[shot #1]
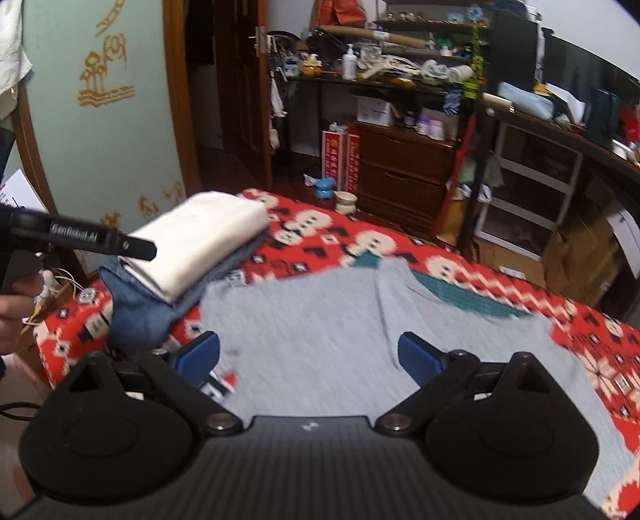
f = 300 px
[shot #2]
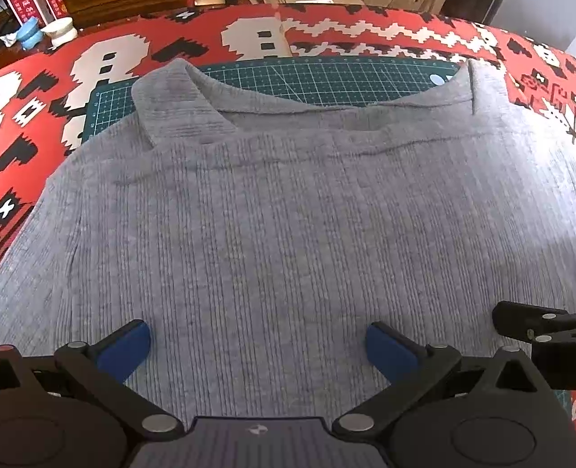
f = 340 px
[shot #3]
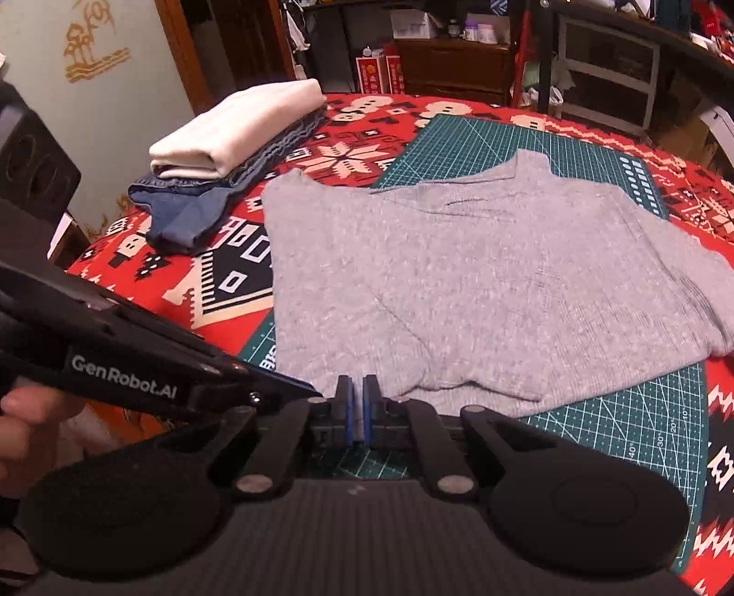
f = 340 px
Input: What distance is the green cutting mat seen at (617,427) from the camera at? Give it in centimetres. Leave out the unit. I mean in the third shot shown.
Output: 13.9
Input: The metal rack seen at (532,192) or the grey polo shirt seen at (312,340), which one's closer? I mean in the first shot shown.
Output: grey polo shirt
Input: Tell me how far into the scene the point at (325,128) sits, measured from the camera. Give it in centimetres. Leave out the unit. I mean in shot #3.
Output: 44.2
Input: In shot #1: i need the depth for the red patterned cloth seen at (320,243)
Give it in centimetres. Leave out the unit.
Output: 50.3
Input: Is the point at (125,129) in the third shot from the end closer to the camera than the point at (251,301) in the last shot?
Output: No
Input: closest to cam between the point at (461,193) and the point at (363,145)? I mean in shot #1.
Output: point at (461,193)
